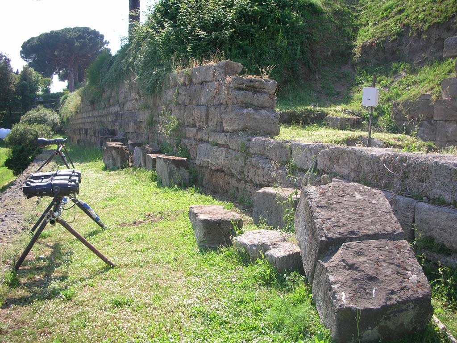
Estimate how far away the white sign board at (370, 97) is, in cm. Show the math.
Edge pixels: (370, 87), (370, 106)
True size: about 31.3 cm
Apparent size = 106 - 87 = 19 px
Focal length: about 380 px
Distance = focal length * true size / apparent size = 380 * 31.3 / 19 = 626.0 cm
